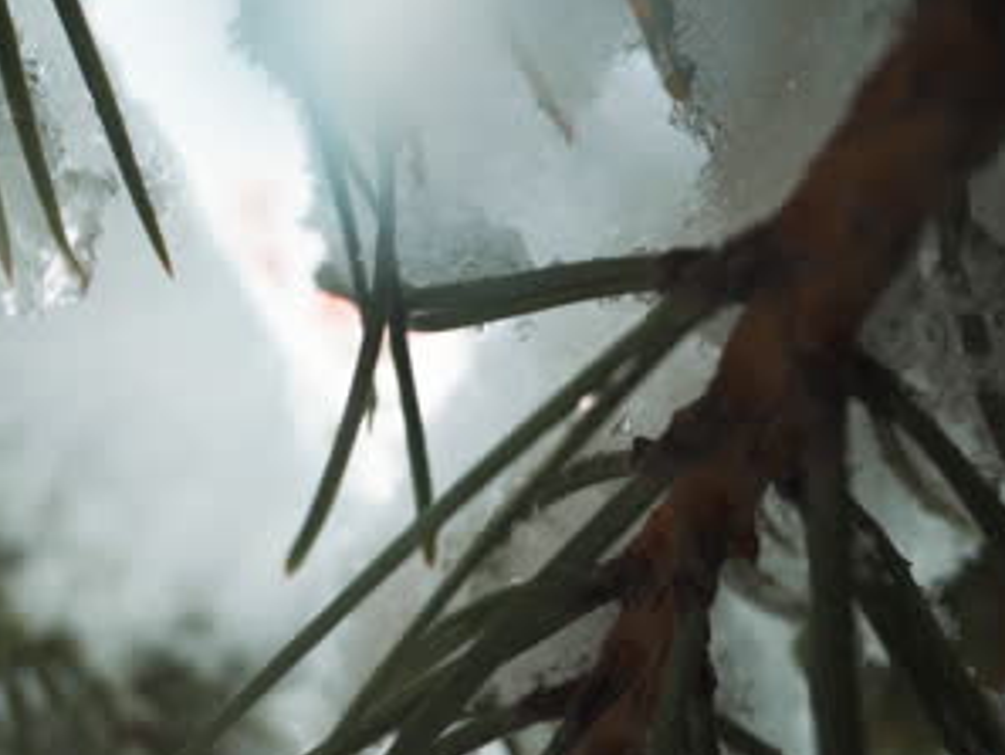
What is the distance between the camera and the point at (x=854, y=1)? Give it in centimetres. 18.3 cm.
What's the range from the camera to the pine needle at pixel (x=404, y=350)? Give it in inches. 6.5 in.
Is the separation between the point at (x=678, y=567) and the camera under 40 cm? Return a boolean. True
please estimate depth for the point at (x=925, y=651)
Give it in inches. 6.6 in.
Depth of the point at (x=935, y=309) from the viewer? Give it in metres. 0.176 m.
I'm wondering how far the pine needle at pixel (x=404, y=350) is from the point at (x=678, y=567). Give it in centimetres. 3.0 cm.
